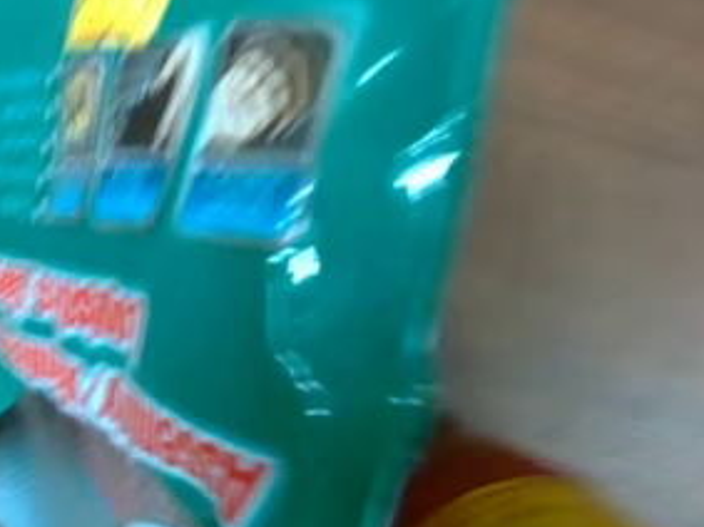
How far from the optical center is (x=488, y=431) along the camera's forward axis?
0.667ft

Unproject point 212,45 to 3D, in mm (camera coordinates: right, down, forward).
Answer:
(-17, -26, 95)

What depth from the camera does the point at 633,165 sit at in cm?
20.9

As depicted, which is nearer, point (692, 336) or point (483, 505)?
point (483, 505)

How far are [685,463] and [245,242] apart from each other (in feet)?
0.57

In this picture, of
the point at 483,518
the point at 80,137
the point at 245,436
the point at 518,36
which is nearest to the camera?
the point at 245,436

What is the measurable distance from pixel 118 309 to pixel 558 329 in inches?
5.32

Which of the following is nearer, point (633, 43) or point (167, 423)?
point (167, 423)

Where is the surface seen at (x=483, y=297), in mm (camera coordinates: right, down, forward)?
(31, 8, 201)

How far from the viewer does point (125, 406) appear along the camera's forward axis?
0.09 m

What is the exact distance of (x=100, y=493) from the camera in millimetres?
94

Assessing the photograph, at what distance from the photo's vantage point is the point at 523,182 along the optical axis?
0.664 feet

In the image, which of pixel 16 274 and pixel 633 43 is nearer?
pixel 16 274

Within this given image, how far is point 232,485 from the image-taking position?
7.7cm

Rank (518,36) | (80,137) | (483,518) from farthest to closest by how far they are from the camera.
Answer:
(518,36) > (483,518) > (80,137)

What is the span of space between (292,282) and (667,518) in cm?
17.6

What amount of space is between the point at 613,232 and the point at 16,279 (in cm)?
14.6

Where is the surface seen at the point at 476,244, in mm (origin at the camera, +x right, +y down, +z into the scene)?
(29, -4, 200)

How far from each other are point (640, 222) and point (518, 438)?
0.200ft

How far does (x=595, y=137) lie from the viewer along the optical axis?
0.678 feet

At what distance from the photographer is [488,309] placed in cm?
20.2

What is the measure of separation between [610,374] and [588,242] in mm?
34

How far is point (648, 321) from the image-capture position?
0.698ft
